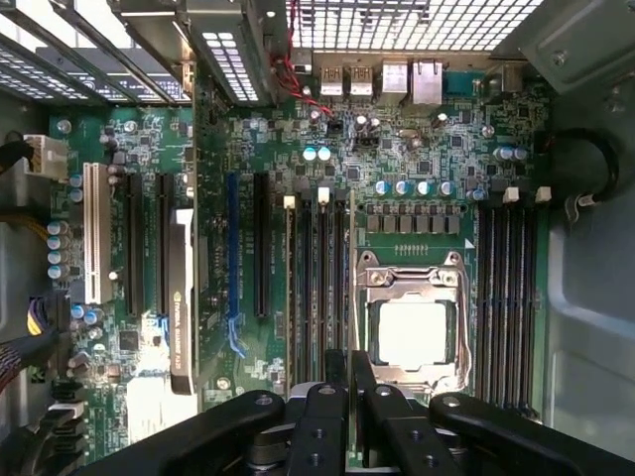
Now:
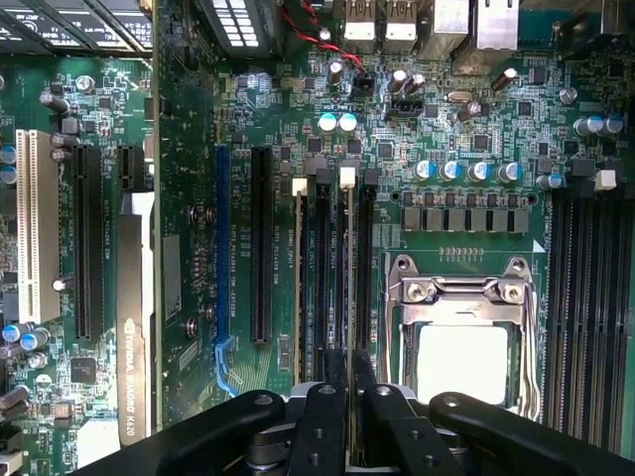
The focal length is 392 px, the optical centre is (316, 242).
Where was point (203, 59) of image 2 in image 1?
[220, 114]
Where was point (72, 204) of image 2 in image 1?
[122, 216]
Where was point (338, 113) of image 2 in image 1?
[318, 146]
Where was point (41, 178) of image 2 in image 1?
[100, 198]
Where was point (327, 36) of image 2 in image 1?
[308, 92]
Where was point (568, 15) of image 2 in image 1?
[483, 75]
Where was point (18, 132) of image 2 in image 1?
[85, 164]
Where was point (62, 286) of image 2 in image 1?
[115, 276]
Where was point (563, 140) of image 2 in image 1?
[485, 164]
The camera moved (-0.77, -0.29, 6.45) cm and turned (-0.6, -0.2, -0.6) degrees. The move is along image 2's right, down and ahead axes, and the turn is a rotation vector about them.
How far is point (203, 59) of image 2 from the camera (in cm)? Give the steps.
In image 1: (220, 114)
Lens distortion: small
Corrected for the turn = (220, 114) rotated by (0.6, 0.2, 0.6) degrees = (222, 109)
Shift in y = 109 − 59 = 50 px
Pixels from centre = 109 − 242 = -133 px
Depth = (focal length × move down − pixels from centre × move ahead) / shift = (392 × (-0.29) − (-133) × 6.45) / 50 = (-113.68 − (-857.85)) / 50 = 744.17 / 50 = 14.9 cm
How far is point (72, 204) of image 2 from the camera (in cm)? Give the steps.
In image 1: (122, 216)
Lens distortion: small
Corrected for the turn = (122, 216) rotated by (0.6, 0.2, 0.6) degrees = (124, 210)
Shift in x = 124 − 72 = 52 px
Pixels from centre = 124 − 316 = -192 px
Depth = (focal length × move right − pixels from centre × move ahead) / shift = (392 × (-0.77) − (-192) × 6.45) / 52 = (-301.84 − (-1238.4)) / 52 = 936.56 / 52 = 18.0 cm
